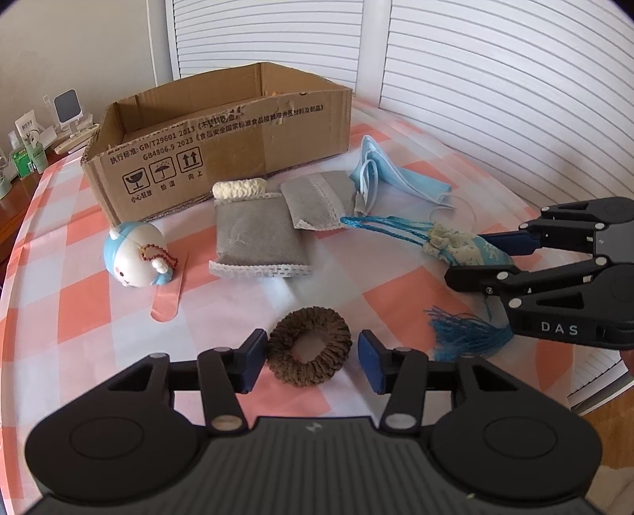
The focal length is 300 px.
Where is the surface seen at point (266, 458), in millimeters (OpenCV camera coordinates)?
(-9, 37, 47)

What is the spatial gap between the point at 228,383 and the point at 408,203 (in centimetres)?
22.1

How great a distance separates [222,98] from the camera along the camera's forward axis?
1.294 ft

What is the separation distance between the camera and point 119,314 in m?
0.170

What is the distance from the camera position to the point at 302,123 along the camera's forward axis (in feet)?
0.798

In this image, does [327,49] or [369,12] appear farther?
[327,49]

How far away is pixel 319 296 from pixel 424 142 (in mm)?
266

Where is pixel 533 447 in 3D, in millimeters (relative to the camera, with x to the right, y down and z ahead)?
(46, 38, 40)

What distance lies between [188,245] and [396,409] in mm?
195

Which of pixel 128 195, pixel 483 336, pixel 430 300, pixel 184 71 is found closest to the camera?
pixel 483 336

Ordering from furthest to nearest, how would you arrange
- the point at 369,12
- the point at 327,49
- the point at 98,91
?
the point at 98,91 > the point at 327,49 > the point at 369,12

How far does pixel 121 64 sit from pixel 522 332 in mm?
1109

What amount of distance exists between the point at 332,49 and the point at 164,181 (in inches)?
18.05

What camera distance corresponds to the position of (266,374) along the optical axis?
0.459 feet

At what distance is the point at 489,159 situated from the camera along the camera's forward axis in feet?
1.284

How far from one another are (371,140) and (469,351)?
0.178 m

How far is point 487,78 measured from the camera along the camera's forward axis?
12.26 inches

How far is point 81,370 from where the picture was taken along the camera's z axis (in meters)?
0.139

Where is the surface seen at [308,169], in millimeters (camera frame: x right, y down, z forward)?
(-6, -93, 280)

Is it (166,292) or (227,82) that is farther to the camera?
(227,82)

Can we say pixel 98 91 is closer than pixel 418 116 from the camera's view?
No

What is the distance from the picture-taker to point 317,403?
0.447ft

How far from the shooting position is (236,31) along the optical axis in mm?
549
